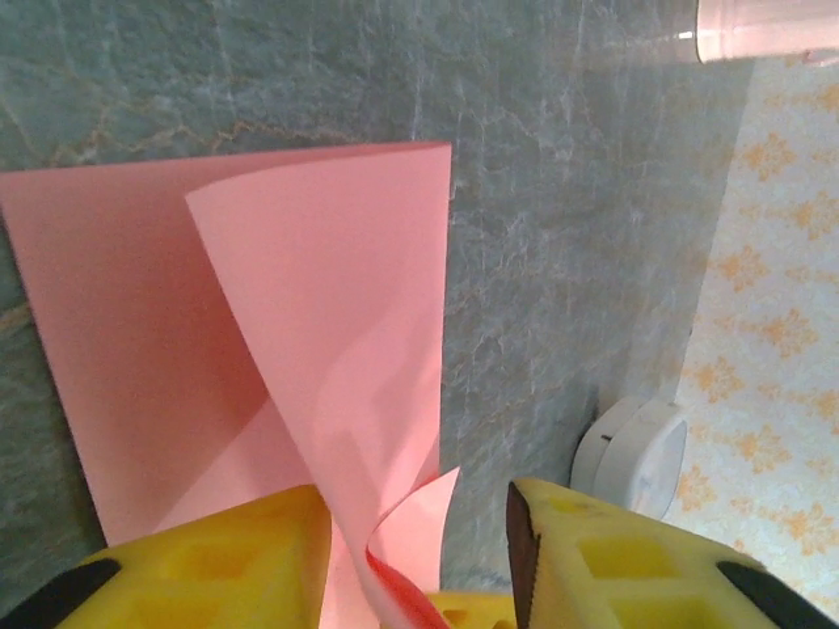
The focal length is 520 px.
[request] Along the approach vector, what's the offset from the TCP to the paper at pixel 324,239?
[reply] 0.044 m
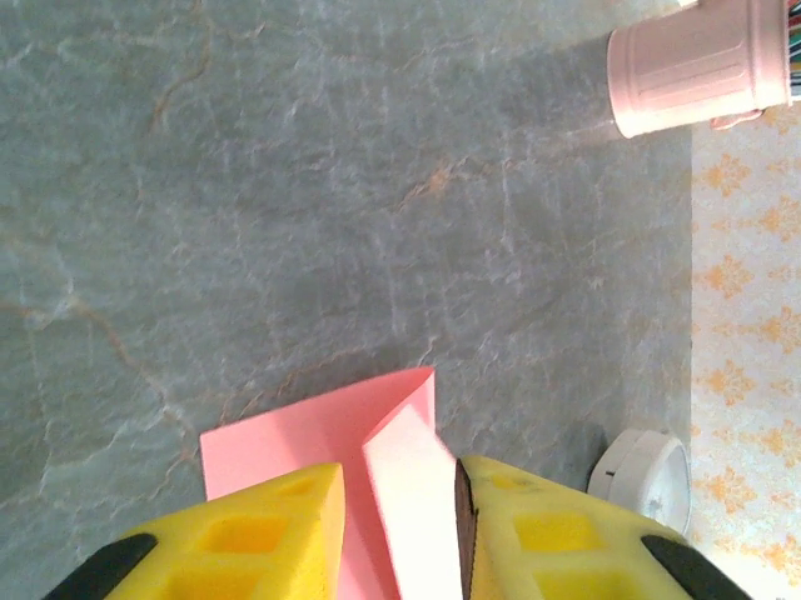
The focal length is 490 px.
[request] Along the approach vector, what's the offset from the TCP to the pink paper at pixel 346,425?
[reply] 0.073 m
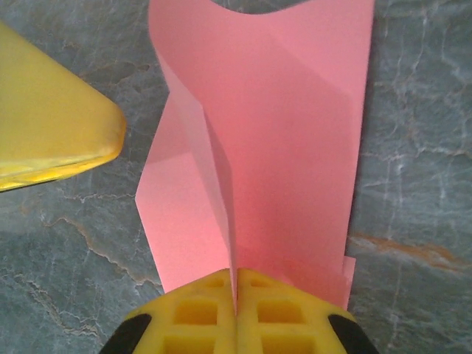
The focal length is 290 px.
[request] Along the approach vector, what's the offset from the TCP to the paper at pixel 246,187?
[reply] 0.033 m
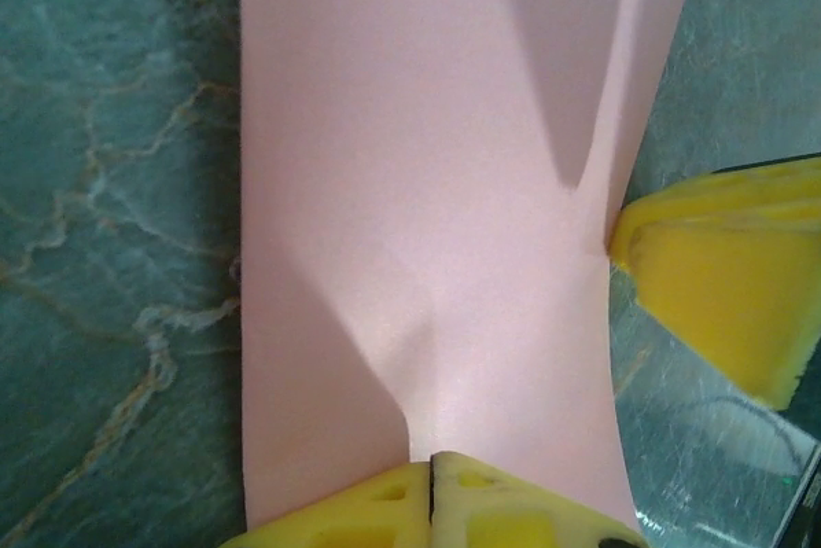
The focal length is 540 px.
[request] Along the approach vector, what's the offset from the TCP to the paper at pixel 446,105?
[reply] 0.021 m
